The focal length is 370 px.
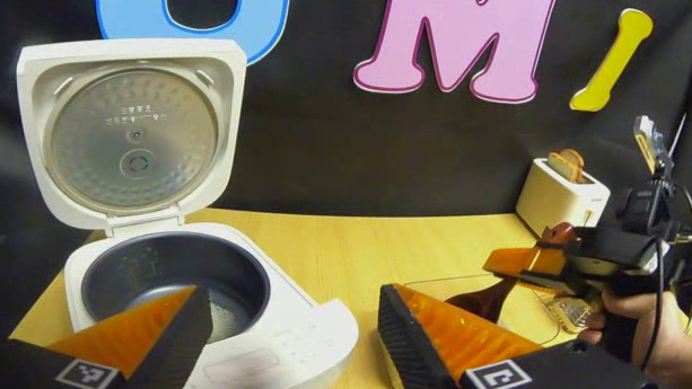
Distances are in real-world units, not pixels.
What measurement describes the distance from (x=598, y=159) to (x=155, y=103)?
987mm

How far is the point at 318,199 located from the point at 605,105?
0.713m

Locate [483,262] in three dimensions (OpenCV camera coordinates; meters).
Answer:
(0.287, 0.168, 0.711)

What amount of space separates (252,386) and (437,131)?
22.19 inches

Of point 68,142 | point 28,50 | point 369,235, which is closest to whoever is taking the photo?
point 28,50

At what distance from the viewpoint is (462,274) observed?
2.204ft

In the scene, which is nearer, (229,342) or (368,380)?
(229,342)

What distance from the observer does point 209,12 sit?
42.2cm

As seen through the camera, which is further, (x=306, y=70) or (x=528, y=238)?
(x=528, y=238)

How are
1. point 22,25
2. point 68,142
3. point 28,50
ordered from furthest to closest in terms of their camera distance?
1. point 22,25
2. point 68,142
3. point 28,50

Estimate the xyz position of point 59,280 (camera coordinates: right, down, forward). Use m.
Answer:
(-0.455, 0.189, 0.446)

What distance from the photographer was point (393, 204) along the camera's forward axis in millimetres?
777

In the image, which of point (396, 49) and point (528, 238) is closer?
point (396, 49)

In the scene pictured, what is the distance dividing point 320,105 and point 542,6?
44.8 centimetres

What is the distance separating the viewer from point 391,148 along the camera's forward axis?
2.171 ft

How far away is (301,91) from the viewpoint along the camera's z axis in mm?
548

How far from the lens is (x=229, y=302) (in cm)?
46.6

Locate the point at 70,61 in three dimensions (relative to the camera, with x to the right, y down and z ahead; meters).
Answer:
(-0.243, -0.124, 0.230)

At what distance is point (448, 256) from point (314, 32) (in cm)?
54.7

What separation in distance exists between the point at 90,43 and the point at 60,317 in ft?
1.445

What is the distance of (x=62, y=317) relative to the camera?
1.260 feet

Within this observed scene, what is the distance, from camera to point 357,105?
58.2cm

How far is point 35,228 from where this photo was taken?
0.600 meters
